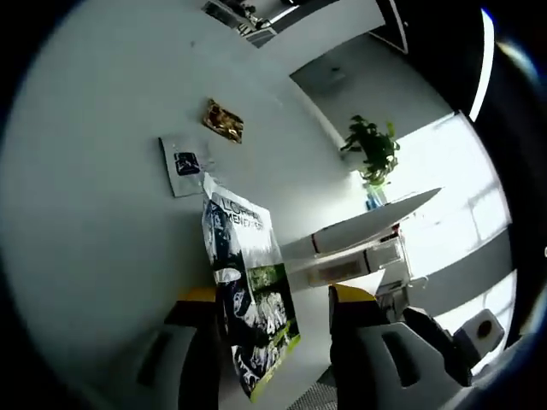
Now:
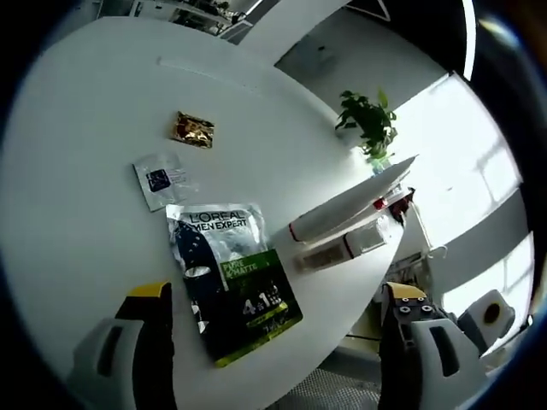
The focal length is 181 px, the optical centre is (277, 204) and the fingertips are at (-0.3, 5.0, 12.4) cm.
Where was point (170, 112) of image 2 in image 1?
[201, 97]
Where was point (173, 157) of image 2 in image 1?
[203, 144]
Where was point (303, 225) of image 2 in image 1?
[327, 237]
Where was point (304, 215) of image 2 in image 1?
[329, 228]
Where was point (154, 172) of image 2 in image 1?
[183, 153]
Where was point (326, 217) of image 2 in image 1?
[350, 232]
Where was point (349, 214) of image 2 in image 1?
[372, 231]
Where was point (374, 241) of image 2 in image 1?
[392, 258]
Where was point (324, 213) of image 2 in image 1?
[349, 228]
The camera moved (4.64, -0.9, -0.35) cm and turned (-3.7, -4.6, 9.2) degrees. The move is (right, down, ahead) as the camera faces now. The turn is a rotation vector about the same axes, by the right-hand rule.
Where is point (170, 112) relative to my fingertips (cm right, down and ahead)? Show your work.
Match in image 1: (201, 97)
Lens distortion: too large to triangulate
Depth ≈ 20.8 cm
Right of the camera ≈ -15.7 cm
Down from the camera ≈ -13.7 cm
Offset = (right, down, depth) - fingertips = (-15.7, -13.7, 20.8) - (-0.3, 5.0, 12.4) = (-15.4, -18.7, 8.4) cm
If I closed now, would that point be between the fingertips? no
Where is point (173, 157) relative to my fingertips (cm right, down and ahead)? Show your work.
Match in image 1: (203, 144)
Lens distortion: too large to triangulate
Depth ≈ 18.4 cm
Right of the camera ≈ -12.2 cm
Down from the camera ≈ -5.5 cm
Offset = (right, down, depth) - fingertips = (-12.2, -5.5, 18.4) - (-0.3, 5.0, 12.4) = (-11.9, -10.5, 6.0) cm
If I closed now, would that point be between the fingertips? no
